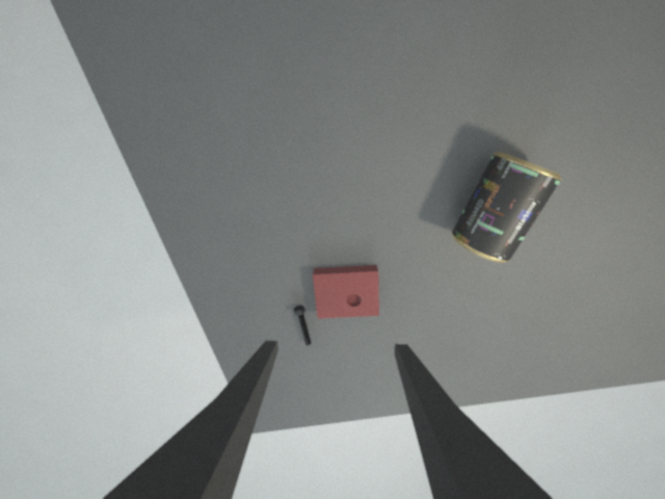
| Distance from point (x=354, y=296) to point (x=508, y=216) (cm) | 22 |
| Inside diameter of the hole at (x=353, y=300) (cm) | 2 |
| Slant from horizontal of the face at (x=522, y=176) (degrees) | 28 |
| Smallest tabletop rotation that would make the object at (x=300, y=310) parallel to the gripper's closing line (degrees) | 79 |
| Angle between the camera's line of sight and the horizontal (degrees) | 65 |
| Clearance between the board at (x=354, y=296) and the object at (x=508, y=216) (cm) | 10 |
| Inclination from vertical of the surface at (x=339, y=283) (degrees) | 90 |
